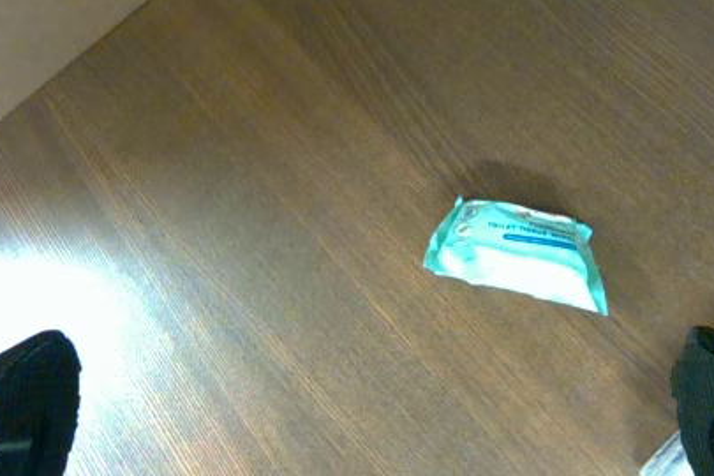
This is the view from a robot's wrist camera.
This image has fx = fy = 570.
- Does the teal wipes packet need to be pushed right or left to be horizontally centred in the photo?
- left
- Would you say the teal wipes packet is wider than 40 mm?
- yes
